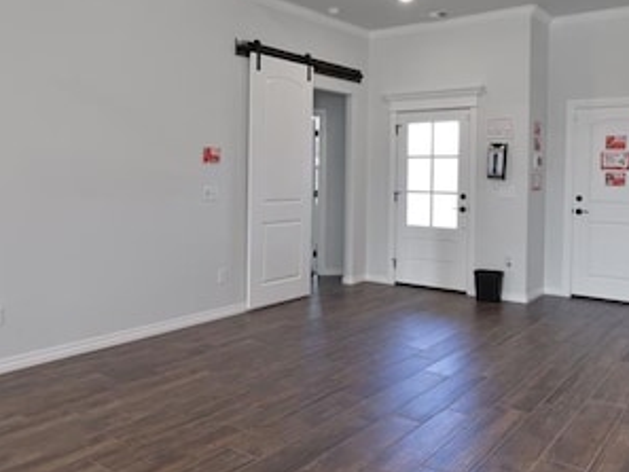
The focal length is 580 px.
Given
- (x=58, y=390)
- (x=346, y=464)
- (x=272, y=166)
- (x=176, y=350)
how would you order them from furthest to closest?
1. (x=272, y=166)
2. (x=176, y=350)
3. (x=58, y=390)
4. (x=346, y=464)

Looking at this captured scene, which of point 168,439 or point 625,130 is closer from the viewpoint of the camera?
point 168,439

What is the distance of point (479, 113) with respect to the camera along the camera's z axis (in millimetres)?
6174

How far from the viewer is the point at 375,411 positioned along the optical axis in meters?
3.37

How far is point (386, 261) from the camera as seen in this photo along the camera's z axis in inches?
279

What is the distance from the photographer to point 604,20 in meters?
5.79

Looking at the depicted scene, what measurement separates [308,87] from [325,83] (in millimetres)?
432

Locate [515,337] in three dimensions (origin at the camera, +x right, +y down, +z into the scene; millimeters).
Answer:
(1656, 813, 4788)

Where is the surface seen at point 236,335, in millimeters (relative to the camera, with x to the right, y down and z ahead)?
(-636, 799, 4918)

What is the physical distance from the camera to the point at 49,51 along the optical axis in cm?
408

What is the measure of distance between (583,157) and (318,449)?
4676 millimetres

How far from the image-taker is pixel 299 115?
236 inches

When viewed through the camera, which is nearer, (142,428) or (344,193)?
(142,428)

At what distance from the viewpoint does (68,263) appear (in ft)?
14.3

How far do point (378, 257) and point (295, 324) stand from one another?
2223mm

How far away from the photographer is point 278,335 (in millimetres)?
4905

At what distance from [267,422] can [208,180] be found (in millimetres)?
2612

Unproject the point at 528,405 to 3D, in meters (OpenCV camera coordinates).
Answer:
(1.25, 0.97, 3.43)

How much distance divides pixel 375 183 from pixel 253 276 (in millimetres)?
2178

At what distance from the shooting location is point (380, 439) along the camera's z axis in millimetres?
3040

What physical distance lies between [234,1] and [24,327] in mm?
3299

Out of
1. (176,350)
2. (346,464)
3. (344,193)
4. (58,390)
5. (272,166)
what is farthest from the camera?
(344,193)
